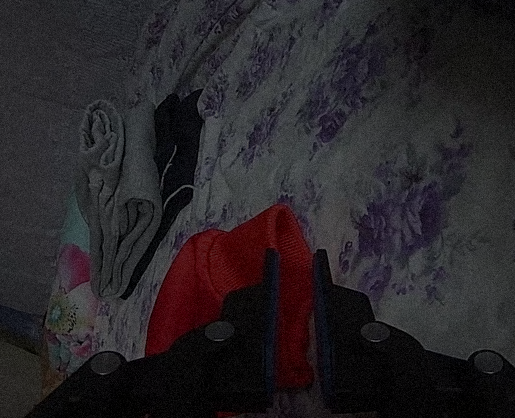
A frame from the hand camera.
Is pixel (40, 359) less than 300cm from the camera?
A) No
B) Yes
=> B
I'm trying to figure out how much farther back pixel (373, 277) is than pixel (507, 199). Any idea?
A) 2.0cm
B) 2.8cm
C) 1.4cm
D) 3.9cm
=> D
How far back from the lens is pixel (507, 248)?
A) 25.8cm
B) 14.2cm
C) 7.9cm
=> C
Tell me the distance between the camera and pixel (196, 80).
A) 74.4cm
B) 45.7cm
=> B
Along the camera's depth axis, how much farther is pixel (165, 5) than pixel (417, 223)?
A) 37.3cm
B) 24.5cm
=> A
